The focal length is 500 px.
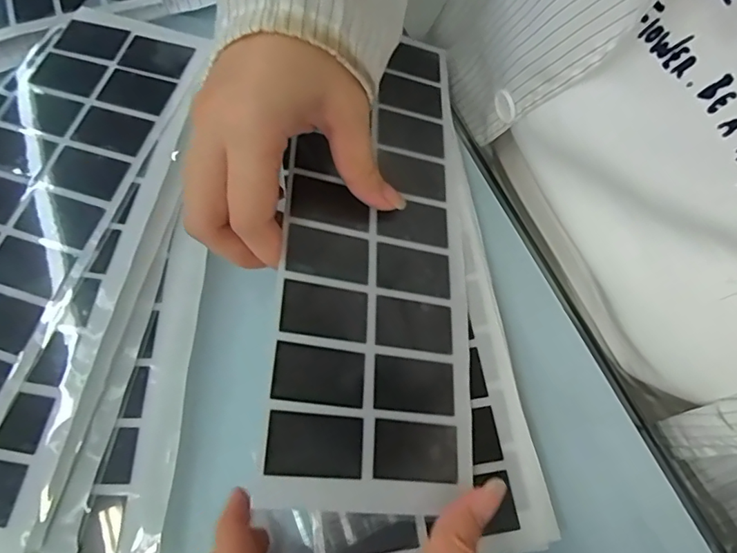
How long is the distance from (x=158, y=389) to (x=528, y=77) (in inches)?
9.18

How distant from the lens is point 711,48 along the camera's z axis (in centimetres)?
18.4

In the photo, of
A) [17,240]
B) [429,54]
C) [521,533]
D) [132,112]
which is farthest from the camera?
[429,54]

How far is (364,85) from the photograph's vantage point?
0.217 metres

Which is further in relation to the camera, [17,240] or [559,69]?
[17,240]

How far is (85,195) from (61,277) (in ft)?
0.152

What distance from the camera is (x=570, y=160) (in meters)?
0.247

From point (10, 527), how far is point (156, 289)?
11.7 cm

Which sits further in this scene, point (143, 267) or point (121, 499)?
point (143, 267)

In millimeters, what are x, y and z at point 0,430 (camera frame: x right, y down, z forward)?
(-162, 68, 222)

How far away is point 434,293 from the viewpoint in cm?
25.5

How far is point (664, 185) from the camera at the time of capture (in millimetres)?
206

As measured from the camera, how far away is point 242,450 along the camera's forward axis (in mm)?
254

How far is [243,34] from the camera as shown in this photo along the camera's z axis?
0.199 m

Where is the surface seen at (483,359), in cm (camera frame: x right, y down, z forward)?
(5.7, 4.1, 25.0)

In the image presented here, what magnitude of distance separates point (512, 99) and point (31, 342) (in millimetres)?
261

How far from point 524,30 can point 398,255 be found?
129 millimetres

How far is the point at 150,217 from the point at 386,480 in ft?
0.580

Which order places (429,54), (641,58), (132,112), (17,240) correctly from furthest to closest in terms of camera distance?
(429,54)
(132,112)
(17,240)
(641,58)

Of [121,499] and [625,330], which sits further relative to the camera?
[625,330]

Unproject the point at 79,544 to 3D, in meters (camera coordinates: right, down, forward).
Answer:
(-0.125, 0.115, 0.217)

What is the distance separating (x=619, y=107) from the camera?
212mm

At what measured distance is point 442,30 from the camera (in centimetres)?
33.0
